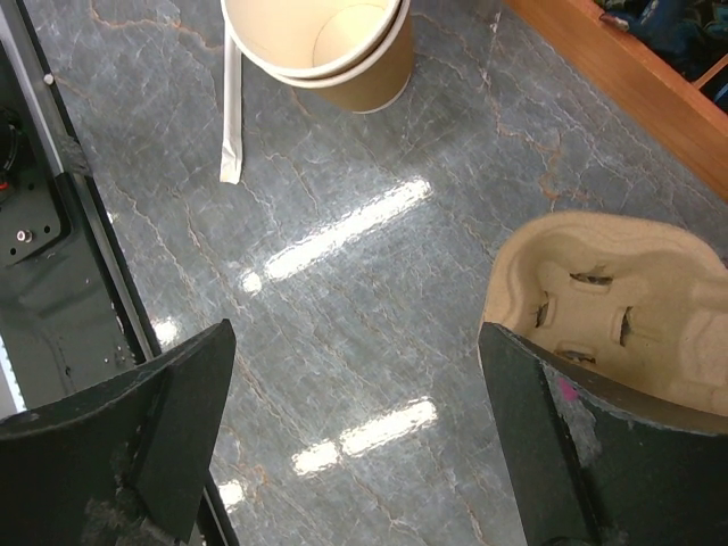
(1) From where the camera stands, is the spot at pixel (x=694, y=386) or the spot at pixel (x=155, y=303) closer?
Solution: spot at pixel (x=694, y=386)
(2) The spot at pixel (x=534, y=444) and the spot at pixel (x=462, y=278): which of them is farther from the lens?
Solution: spot at pixel (x=462, y=278)
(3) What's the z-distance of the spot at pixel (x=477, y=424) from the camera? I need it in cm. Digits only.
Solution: 27.8
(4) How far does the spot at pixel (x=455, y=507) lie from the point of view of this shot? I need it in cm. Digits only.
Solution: 28.1
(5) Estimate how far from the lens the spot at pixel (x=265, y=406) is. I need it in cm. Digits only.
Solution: 31.6
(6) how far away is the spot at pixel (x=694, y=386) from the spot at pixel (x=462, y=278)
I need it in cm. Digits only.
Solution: 13.0
